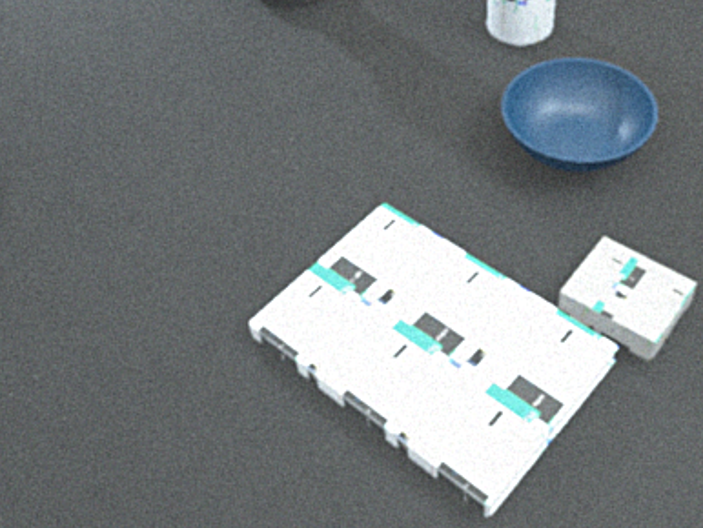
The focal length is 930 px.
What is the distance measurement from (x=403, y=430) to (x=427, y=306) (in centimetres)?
10.9

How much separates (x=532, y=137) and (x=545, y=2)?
15.7cm

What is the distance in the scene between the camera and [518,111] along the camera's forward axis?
86.2cm

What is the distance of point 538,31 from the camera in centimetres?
94.0

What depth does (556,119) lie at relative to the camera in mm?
877

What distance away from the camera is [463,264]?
2.488 ft

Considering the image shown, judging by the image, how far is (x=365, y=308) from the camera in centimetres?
74.0

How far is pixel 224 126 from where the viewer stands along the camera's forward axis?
91.6 cm

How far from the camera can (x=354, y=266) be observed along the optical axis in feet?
2.517

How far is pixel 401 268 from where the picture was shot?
29.99 inches

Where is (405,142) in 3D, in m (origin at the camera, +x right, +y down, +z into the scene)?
(0.052, -0.116, 0.880)

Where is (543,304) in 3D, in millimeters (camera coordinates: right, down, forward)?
(152, 32, 726)

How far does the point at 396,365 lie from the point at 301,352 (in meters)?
0.074

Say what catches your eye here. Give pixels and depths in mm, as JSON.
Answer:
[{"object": "box", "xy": [627, 297], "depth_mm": 713}]
